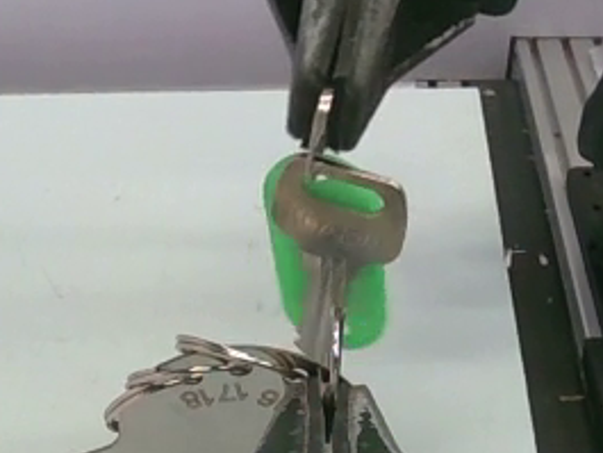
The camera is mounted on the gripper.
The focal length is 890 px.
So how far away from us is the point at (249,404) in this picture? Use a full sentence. Along the camera's viewing axis, the point at (249,404) is 155 mm out.
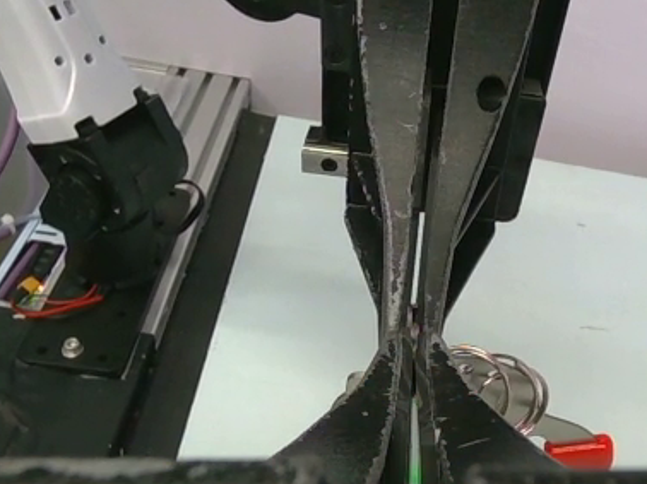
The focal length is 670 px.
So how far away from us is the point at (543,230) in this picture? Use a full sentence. Along the camera's viewing axis, the point at (543,230) is 641 mm out.
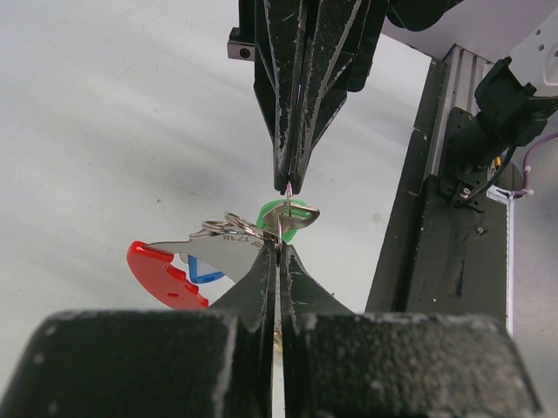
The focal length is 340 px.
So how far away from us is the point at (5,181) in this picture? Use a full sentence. Along the camera's viewing axis, the point at (5,181) is 337 mm out.
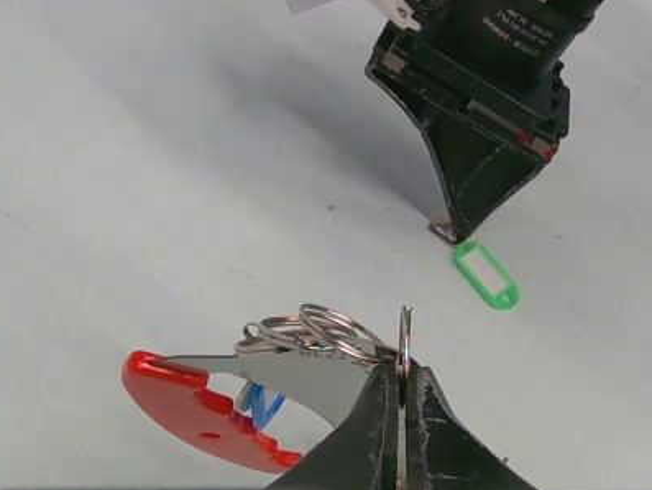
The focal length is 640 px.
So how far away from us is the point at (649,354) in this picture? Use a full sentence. Along the camera's viewing axis, the point at (649,354) is 364 mm out.
